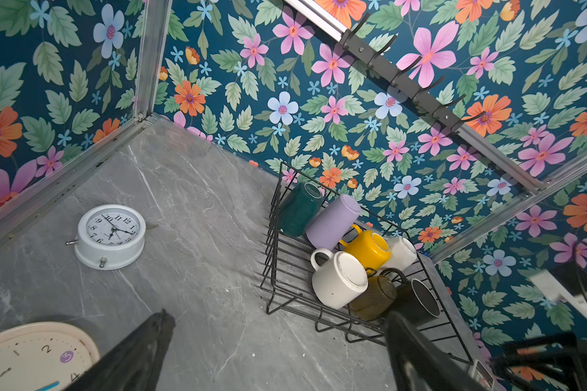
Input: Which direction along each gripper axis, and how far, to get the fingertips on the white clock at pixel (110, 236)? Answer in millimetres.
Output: Left by 238 mm / down by 101 mm / forward by 207 mm
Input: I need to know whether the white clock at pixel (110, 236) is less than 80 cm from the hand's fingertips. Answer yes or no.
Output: Yes
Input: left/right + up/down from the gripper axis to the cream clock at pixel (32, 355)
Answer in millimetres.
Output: Left by 244 mm / down by 142 mm
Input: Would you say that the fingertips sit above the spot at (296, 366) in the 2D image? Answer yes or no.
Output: Yes
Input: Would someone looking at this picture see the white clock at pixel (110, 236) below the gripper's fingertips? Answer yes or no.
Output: No
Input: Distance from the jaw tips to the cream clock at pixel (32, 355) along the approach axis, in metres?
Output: About 0.073 m
